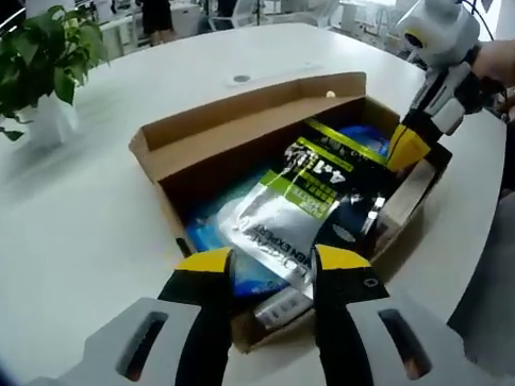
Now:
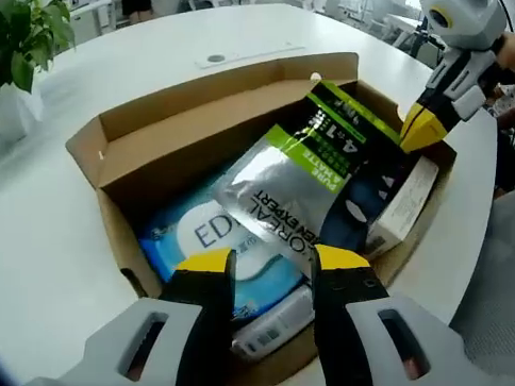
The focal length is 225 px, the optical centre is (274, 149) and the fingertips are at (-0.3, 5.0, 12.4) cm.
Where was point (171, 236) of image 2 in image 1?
[210, 225]
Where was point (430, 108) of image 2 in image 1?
[412, 128]
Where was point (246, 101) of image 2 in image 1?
[272, 116]
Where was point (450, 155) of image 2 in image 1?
[445, 157]
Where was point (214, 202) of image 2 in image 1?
[245, 197]
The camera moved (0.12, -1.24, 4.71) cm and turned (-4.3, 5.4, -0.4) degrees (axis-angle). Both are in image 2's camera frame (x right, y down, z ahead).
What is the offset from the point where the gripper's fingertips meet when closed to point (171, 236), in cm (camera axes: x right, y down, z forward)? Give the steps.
Same point in image 1: (210, 225)
Lens distortion: too large to triangulate
Estimated depth ≈ 15.7 cm
Right of the camera ≈ -8.2 cm
Down from the camera ≈ 7.0 cm
From the fingertips = (right, down, depth) − fingertips = (-8.2, 7.0, 15.7) − (-0.3, 5.0, 12.4) = (-7.9, 2.0, 3.3) cm
Between the fingers? no
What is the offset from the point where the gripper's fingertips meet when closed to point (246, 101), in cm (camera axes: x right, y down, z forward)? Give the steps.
Same point in image 1: (272, 116)
Lens distortion: small
Corrected for the turn = (272, 116) rotated by (4.3, -5.4, 0.4) degrees = (251, 98)
Disparity in x = 251 − 246 = 5 px, too small to triangulate
Estimated depth ≈ 25.3 cm
Right of the camera = (x − centre x) × depth ÷ focal length = (246 − 274) × 25.3 ÷ 225 = -3.1 cm
Down from the camera = (y − centre y) × depth ÷ focal length = (101 − 149) × 25.3 ÷ 225 = -5.4 cm
From the fingertips = (right, down, depth) − fingertips = (-3.1, -5.4, 25.3) − (-0.3, 5.0, 12.4) = (-2.8, -10.4, 12.9) cm
Between the fingers? no
